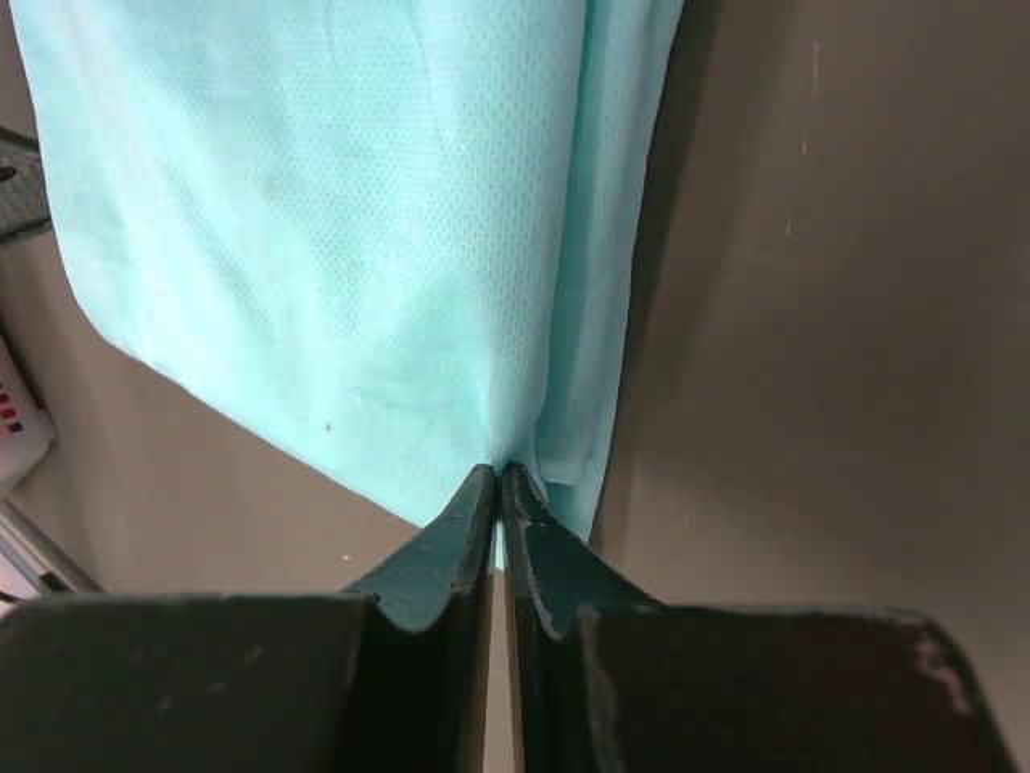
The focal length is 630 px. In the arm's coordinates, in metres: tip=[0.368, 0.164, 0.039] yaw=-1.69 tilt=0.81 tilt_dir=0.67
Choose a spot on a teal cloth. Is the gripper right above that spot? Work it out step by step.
Teal cloth: pixel (348, 216)
Going straight down, the gripper lands at: (556, 442)
Error right in the image ≈ -0.041 m
Error up in the image ≈ 0.059 m
Image right, in the arm's axes = (cos(yaw), sin(yaw)) = (cos(-1.69), sin(-1.69)) = (-0.119, -0.993)
Image up, in the arm's axes = (-sin(yaw), cos(yaw)) = (0.993, -0.119)
Move = error right * image right + error up * image up = -0.041 * (-0.119, -0.993) + 0.059 * (0.993, -0.119) = (0.063, 0.034) m
Target = tip + move = (0.368, 0.164) + (0.063, 0.034) = (0.431, 0.198) m
Distance to move = sqrt(0.063^2 + 0.034^2) = 0.072 m
Lined up (within 0.02 m)? 0.072 >= 0.02, so no
